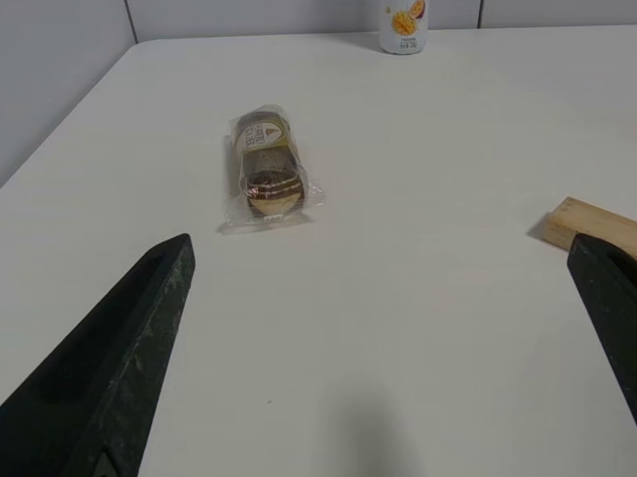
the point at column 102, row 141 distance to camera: 41.8 cm.
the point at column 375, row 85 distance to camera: 48.2 cm.
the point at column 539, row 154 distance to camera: 36.5 cm.
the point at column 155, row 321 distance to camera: 9.7 cm.
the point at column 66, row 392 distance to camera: 7.7 cm.
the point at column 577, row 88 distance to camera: 45.6 cm.
